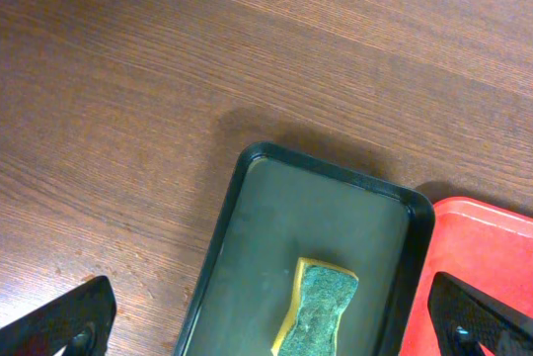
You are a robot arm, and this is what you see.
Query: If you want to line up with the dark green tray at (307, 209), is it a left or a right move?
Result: Going by the photo, right.
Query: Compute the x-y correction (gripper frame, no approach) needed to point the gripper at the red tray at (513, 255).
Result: The sideways and vertical offset from the gripper's axis to the red tray at (513, 255) is 9.8 inches to the right and 5.7 inches down.
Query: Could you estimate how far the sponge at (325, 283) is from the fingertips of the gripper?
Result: It's 8.4 inches.
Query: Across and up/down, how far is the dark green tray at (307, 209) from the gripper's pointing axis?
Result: In the gripper frame, pointing the fingers straight at the dark green tray at (307, 209) calls for a shift of 1.3 inches to the right and 3.9 inches down.
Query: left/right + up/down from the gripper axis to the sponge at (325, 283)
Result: Aligning the claw with the sponge at (325, 283) in the gripper's own frame takes 1.9 inches to the right and 5.6 inches down.
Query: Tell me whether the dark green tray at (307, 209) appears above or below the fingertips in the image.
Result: The dark green tray at (307, 209) appears above the fingertips in the image.
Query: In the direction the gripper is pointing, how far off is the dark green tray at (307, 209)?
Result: 8.2 inches forward.
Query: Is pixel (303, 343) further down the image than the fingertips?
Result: Yes.
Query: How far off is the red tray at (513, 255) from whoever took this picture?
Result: Close to 13.0 inches.
